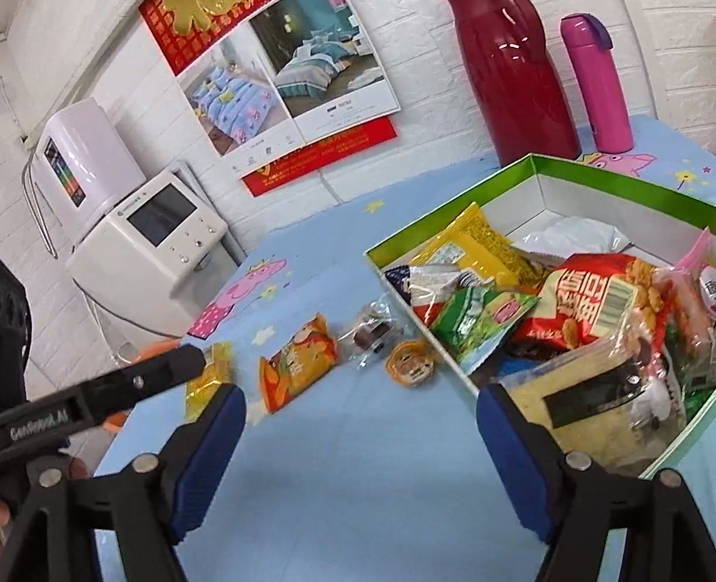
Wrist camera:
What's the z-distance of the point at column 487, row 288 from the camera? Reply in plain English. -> The point at column 487, row 288 sits about 193 mm away.
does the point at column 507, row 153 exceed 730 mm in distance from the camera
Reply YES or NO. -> NO
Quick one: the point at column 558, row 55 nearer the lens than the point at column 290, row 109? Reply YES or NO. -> YES
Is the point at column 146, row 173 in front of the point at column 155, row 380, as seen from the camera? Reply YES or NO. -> NO
